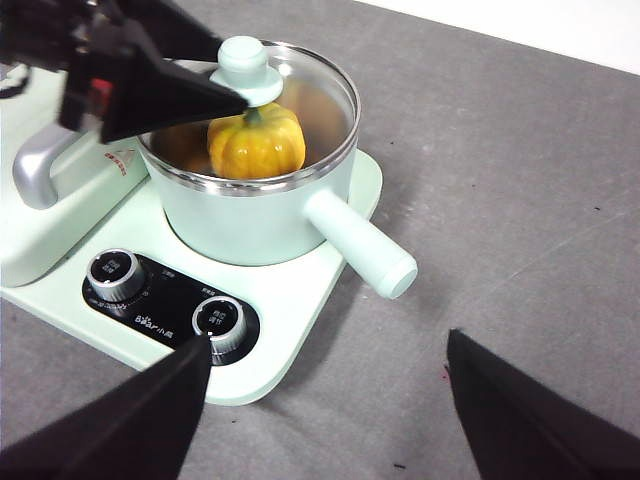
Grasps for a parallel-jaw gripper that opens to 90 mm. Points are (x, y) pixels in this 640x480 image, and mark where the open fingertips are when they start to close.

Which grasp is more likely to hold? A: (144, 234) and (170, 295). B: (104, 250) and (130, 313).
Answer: B

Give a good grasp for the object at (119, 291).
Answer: [[111, 328], [113, 239]]

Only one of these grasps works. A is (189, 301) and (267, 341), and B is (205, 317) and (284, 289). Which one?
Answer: A

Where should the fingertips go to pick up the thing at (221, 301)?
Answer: [[180, 342], [264, 316]]

